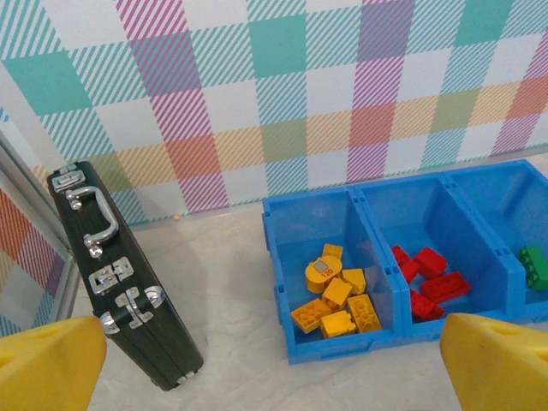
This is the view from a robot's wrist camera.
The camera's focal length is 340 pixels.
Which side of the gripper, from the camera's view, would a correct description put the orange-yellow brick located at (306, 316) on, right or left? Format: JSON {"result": "right"}
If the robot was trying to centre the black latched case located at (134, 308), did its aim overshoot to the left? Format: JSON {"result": "no"}
